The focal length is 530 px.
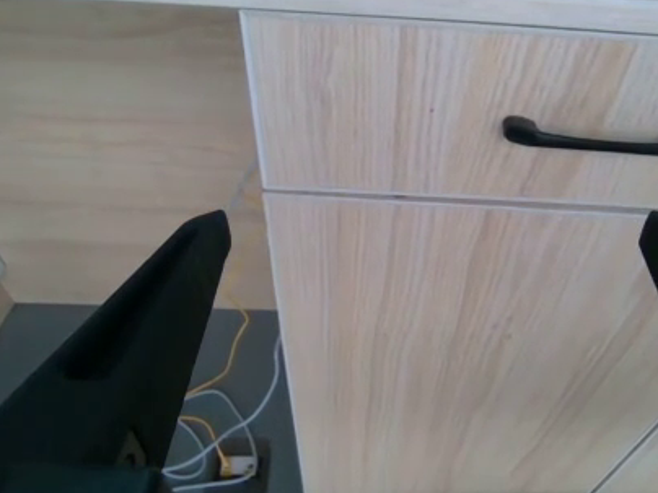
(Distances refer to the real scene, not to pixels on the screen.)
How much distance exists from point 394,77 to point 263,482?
3.268 feet

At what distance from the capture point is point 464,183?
360 mm

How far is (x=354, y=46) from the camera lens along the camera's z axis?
298 mm

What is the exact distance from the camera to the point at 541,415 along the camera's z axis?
1.954 feet

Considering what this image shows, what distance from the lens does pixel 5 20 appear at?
89.7 centimetres

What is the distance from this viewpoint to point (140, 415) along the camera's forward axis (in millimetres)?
91

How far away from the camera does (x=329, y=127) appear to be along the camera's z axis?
13.30 inches

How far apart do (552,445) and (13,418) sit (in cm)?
69.0

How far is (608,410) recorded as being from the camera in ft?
1.890

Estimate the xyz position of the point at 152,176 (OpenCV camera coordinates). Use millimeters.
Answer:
(-327, -131, 1098)

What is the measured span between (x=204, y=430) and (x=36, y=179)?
1.944 feet

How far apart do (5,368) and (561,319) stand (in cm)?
125.9

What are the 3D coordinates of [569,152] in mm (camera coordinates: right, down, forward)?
(152, -59, 332)

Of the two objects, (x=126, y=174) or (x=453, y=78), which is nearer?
(x=453, y=78)

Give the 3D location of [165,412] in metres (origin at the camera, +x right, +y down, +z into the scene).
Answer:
(-0.028, 0.029, 0.101)

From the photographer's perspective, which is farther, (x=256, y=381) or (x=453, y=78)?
(x=256, y=381)

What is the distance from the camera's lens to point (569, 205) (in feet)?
1.202

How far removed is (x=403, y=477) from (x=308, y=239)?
48.8 centimetres

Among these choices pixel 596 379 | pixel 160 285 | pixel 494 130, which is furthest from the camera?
pixel 596 379

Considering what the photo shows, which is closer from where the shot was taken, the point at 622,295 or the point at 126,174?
the point at 622,295

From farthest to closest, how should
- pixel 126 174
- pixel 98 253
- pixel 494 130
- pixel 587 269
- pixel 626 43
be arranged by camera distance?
pixel 98 253 > pixel 126 174 > pixel 587 269 > pixel 494 130 > pixel 626 43

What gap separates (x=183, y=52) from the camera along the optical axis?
902mm

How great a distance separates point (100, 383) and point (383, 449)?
0.660 metres
